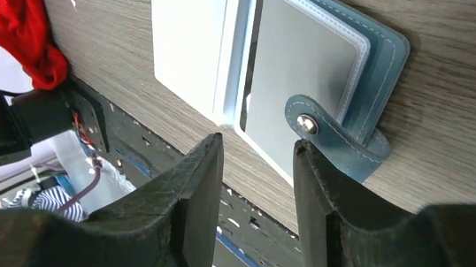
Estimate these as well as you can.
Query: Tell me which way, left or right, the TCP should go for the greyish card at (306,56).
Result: Right
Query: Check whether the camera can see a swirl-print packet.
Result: No
